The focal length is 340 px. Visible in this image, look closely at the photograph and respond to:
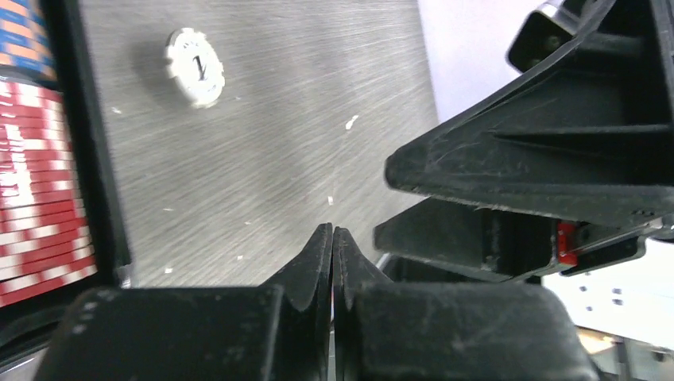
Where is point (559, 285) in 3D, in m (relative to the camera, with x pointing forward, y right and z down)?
(0.325, 0.212, 0.090)

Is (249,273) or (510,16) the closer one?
(249,273)

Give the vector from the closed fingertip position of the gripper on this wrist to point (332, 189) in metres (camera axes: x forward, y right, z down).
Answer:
(0.171, -0.001, -0.020)

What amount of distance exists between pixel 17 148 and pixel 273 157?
0.539 feet

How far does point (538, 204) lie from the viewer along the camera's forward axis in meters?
0.103

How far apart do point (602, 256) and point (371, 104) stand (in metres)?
0.288

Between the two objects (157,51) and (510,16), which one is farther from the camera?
(510,16)

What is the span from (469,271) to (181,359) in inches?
7.27

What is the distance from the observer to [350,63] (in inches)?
13.97

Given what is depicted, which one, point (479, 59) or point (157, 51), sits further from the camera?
point (479, 59)

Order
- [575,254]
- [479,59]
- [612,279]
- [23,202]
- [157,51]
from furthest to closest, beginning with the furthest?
[479,59], [612,279], [157,51], [575,254], [23,202]

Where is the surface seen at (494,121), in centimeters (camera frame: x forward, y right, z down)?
(11.5, 5.3, -2.4)

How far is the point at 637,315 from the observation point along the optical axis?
0.314m

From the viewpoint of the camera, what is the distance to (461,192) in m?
0.108

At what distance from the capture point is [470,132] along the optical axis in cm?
11.4

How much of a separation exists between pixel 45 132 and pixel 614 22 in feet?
0.654

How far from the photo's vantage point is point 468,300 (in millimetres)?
33

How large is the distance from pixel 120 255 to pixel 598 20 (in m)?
0.196

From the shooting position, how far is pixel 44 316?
0.114 metres

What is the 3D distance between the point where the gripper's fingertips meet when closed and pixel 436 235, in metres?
0.074

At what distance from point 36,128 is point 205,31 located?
0.437 feet

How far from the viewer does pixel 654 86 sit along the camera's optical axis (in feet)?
0.349

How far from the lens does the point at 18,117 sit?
102 millimetres

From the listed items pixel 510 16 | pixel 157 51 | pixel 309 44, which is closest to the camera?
pixel 157 51

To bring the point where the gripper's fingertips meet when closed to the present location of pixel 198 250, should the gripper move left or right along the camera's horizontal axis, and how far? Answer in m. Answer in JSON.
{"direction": "left", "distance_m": 0.079}

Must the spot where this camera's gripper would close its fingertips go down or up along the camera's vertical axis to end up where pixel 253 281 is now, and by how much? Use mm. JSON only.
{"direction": "down", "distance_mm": 44}

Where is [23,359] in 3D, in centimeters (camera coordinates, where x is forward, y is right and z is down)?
(11.1, -10.2, 5.5)
